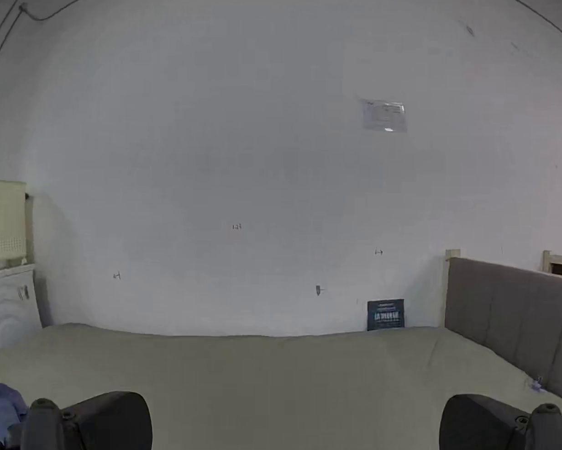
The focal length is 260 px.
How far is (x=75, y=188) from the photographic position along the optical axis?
3.799 feet

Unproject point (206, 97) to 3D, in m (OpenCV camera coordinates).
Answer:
(-0.360, -0.618, 1.143)

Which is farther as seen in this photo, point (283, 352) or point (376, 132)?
point (376, 132)

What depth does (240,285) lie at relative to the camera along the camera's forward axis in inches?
42.87

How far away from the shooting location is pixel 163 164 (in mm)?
1134

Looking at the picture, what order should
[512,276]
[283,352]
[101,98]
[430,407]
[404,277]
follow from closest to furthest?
1. [430,407]
2. [512,276]
3. [283,352]
4. [404,277]
5. [101,98]

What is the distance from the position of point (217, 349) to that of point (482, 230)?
1356mm

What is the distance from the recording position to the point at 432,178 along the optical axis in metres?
1.08

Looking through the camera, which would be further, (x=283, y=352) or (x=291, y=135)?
(x=291, y=135)

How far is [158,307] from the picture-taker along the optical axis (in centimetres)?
109.8

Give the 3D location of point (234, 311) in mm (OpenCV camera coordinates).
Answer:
(-209, 374, 1083)

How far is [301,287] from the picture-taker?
108.0 centimetres

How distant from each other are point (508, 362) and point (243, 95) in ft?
4.80

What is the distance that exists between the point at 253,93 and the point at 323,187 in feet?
1.82

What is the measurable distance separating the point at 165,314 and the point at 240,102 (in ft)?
3.40

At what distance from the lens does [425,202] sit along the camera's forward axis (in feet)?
3.53

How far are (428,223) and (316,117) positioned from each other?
699 millimetres

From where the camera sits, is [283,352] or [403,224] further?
[403,224]

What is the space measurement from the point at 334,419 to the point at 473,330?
25.40 inches

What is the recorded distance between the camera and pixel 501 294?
600mm

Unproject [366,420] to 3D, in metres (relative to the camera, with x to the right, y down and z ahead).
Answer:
(0.185, 0.421, 0.434)

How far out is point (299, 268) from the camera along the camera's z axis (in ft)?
3.56

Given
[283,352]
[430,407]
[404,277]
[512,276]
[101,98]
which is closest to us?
[430,407]
